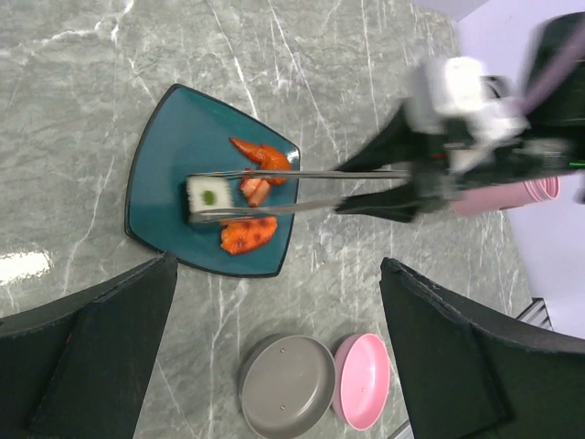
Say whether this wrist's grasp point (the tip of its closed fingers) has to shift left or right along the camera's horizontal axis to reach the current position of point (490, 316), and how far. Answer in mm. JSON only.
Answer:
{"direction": "right", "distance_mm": 54}

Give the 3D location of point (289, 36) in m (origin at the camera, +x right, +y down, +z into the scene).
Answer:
(-0.003, -0.268, 0.514)

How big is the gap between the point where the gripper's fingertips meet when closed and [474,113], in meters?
0.155

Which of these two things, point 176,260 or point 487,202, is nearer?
point 176,260

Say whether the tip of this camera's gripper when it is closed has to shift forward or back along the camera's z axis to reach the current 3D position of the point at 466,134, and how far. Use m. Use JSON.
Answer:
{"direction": "forward", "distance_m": 0.069}

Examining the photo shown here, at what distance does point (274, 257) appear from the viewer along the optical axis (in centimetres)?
40.4

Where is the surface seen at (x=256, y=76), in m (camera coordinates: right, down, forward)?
(-0.045, -0.189, 0.465)

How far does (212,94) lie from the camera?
42.0cm

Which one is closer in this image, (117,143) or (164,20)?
(117,143)

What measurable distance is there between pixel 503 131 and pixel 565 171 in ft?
0.357

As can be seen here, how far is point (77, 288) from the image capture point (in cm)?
30.6

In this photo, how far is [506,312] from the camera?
0.742 m

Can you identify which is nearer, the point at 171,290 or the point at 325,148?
the point at 171,290

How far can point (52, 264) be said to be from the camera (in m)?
0.298

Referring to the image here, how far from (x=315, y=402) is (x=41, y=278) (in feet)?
0.998

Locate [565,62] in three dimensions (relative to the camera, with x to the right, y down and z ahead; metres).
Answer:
(0.171, -0.099, 0.221)

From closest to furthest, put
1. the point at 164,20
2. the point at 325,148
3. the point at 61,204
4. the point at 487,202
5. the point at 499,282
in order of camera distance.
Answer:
1. the point at 61,204
2. the point at 164,20
3. the point at 325,148
4. the point at 487,202
5. the point at 499,282

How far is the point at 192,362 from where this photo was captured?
1.152ft

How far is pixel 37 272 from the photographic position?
29.2cm

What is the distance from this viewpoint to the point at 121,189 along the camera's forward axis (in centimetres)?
34.1

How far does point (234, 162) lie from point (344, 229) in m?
0.187

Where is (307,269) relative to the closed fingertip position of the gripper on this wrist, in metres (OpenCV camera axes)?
(0.027, 0.043, 0.306)

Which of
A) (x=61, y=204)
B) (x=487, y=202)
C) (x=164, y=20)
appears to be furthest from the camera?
(x=487, y=202)

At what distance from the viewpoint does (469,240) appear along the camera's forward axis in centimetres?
70.3

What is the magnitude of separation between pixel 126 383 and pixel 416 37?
81.6 centimetres

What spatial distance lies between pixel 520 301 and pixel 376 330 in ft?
1.578

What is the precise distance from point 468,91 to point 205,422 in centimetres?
36.1
